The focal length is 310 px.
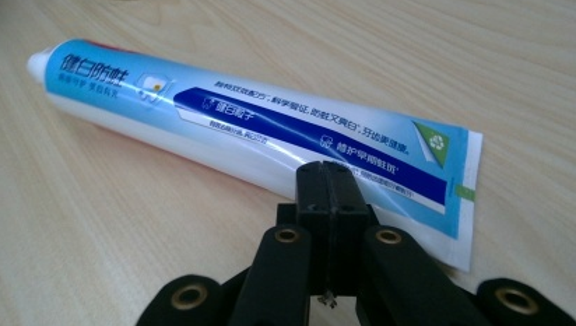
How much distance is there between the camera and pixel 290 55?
170mm

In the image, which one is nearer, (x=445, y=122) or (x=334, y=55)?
(x=445, y=122)

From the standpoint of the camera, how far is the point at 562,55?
0.15 metres

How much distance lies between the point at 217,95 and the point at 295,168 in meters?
0.05

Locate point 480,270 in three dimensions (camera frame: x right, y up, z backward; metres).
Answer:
(0.068, -0.038, -0.106)

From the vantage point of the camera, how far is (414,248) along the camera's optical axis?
6.5cm

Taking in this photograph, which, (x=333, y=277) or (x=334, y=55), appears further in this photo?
(x=334, y=55)

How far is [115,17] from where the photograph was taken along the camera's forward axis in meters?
0.21

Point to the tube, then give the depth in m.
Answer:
[262, 129], 0.117 m

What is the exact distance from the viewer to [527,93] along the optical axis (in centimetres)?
14.1

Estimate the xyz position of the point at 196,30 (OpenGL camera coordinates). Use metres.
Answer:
(-0.057, 0.083, -0.191)

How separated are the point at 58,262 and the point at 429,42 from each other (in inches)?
8.07

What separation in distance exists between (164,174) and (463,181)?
0.13 m

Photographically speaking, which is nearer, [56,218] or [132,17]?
[56,218]

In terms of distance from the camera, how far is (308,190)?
0.272 feet

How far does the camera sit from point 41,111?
0.553 ft

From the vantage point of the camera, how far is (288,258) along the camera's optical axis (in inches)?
2.48

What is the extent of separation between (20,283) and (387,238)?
0.14 meters
